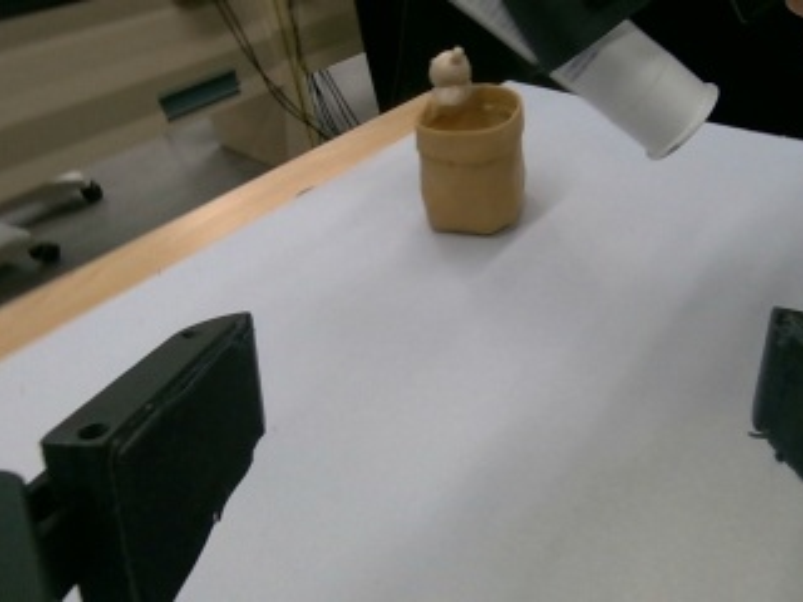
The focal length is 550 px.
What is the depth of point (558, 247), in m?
0.35
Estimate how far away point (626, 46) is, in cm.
15.1
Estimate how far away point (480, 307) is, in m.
0.32
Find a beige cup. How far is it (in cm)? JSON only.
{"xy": [470, 146], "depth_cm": 32.0}
